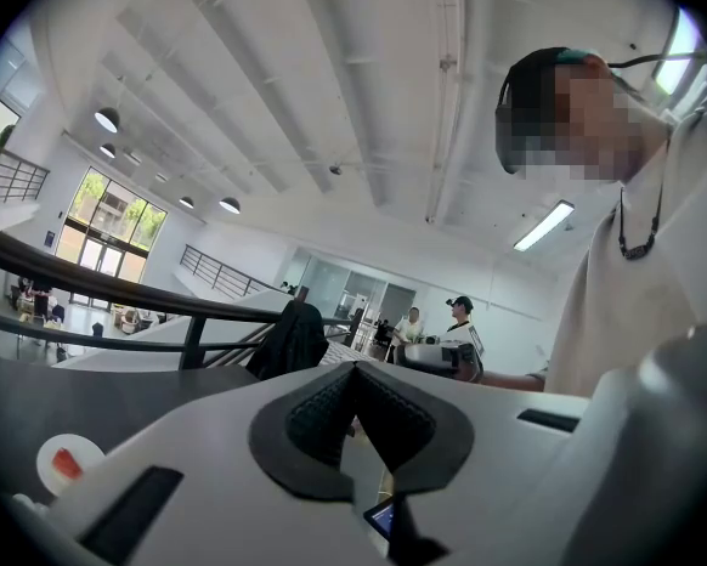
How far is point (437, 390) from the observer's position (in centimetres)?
7.6

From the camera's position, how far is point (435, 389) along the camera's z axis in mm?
77

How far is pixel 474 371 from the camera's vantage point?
243 mm

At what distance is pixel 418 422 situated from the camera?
65 mm

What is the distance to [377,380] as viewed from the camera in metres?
0.093

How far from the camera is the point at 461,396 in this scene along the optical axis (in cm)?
6.8

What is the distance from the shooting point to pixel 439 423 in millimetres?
55

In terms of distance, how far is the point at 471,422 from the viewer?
0.052 m

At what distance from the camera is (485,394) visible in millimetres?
66
